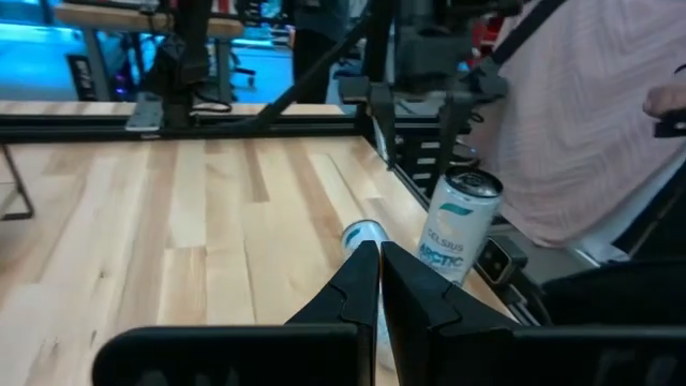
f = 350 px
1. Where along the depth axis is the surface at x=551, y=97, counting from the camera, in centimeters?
about 166.6 cm
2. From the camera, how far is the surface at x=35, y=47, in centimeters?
about 327.9 cm
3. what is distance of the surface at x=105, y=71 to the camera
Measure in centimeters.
about 179.4 cm
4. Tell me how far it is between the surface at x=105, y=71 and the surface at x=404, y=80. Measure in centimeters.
about 202.7 cm
